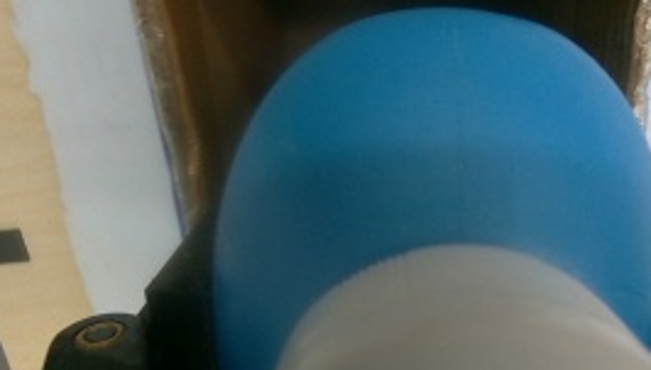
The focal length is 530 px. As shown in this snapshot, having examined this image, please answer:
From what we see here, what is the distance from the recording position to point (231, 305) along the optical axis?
9.0cm

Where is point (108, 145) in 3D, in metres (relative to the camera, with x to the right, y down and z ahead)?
(-0.117, -0.021, 0.295)

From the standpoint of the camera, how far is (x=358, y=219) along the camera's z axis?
79mm

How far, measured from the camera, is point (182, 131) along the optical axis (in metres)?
0.12

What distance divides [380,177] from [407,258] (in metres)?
0.01

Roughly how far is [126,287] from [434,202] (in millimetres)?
283

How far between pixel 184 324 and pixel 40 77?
24.3 cm

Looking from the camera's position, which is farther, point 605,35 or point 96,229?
point 96,229

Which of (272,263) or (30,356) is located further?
(30,356)

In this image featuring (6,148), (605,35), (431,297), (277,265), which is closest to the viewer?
(431,297)

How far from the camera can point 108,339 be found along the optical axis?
0.286 ft

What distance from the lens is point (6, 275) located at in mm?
341

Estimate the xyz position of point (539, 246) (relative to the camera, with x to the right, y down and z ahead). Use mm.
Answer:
(31, 9, 75)

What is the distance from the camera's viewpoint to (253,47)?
190mm

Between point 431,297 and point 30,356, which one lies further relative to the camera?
point 30,356

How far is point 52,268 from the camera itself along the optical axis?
0.34m

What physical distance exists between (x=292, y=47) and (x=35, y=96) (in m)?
0.15

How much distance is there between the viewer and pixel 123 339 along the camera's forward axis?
8.7 cm

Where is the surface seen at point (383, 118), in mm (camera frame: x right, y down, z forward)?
(9, -10, 82)

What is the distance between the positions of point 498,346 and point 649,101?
0.843ft

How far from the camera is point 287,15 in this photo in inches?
10.23

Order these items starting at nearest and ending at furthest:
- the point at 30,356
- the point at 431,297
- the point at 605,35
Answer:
the point at 431,297, the point at 605,35, the point at 30,356
